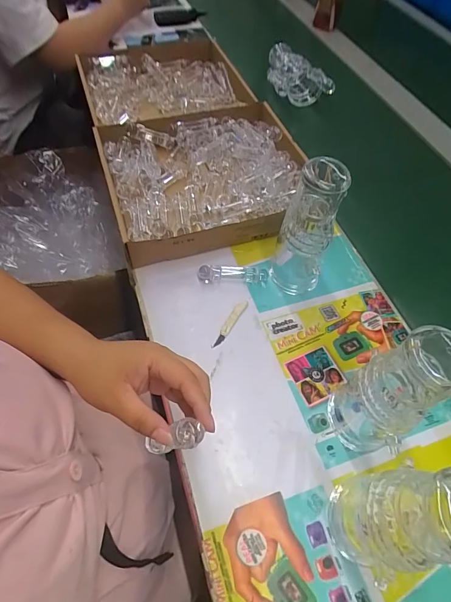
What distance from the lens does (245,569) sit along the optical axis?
0.329m

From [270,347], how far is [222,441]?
12.9 cm

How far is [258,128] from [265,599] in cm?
64.9

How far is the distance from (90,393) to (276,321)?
25.8cm

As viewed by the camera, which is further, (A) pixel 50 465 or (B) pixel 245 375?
(B) pixel 245 375

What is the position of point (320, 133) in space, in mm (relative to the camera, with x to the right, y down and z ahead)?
(255, -450, 938)

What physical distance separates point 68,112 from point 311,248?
87.2 centimetres

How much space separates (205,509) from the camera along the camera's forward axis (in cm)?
35.5

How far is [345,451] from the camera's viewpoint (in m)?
0.388

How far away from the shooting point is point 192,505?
35.4 cm

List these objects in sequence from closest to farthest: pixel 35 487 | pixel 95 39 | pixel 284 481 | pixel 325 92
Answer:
1. pixel 35 487
2. pixel 284 481
3. pixel 325 92
4. pixel 95 39

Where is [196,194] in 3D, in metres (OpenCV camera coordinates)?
(-0.047, -0.174, 0.575)

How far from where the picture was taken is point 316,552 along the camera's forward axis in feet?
1.113

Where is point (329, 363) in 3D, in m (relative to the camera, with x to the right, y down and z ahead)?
(0.131, 0.079, 0.441)

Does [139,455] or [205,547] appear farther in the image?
[139,455]

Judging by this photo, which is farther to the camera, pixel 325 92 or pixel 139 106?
pixel 325 92

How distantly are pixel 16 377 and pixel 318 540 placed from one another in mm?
317

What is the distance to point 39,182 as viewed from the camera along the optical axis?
29.96 inches

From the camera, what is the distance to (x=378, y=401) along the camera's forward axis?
0.310 metres

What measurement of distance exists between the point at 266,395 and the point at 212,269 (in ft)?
0.615

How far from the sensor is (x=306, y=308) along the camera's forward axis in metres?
0.472

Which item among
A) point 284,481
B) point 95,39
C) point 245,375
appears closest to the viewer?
point 284,481

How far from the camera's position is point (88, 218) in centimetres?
77.2
